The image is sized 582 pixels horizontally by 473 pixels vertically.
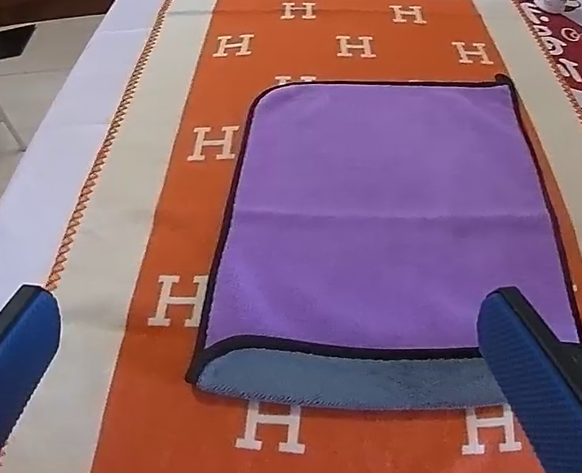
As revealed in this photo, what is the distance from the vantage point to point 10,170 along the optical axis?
1.52m

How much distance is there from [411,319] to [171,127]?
30.8cm

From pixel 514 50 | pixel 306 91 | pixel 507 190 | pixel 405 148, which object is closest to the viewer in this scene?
pixel 507 190

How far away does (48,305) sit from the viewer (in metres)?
0.10

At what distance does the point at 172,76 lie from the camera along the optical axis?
554 millimetres

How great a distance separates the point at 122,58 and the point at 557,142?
0.53 metres

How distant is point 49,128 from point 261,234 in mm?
289

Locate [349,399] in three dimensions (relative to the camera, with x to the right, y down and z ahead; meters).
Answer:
(0.039, 0.110, 0.325)

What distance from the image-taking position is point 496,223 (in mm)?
412

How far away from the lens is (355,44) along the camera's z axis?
0.58m

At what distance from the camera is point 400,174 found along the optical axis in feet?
1.47

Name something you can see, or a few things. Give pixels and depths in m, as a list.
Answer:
- orange H-patterned runner (346, 21): 0.612 m
- plush purple towel (381, 209): 0.425 m

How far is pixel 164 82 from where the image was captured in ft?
1.80

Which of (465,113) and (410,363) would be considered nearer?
(410,363)

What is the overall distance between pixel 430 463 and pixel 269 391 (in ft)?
0.39

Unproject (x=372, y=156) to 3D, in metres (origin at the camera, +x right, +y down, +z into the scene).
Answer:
(0.077, -0.074, 0.462)

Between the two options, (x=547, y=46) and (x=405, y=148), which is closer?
(x=405, y=148)

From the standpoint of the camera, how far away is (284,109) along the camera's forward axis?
1.655ft
